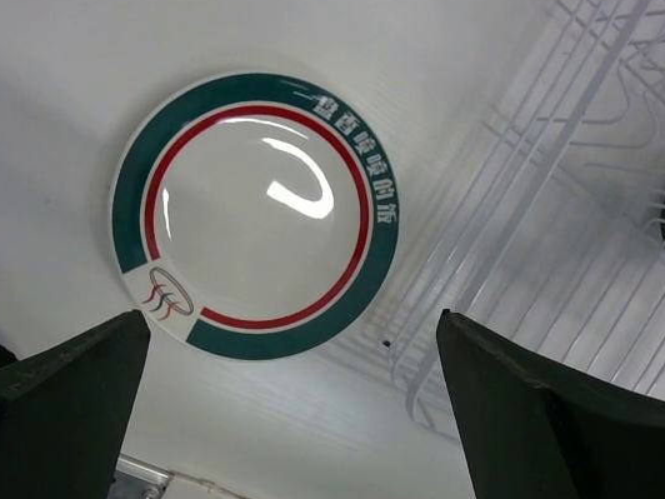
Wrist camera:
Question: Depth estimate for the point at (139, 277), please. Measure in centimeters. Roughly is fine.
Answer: It's 32 centimeters away.

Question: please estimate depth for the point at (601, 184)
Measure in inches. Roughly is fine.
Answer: I'd estimate 17 inches.

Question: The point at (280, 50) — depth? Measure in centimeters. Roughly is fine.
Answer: It's about 34 centimeters away.

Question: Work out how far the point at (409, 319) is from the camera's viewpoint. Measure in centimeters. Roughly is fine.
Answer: It's roughly 40 centimeters from the lens.

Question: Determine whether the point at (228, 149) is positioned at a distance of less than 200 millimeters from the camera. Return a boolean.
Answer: false

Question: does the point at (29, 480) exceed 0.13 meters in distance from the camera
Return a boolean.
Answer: false

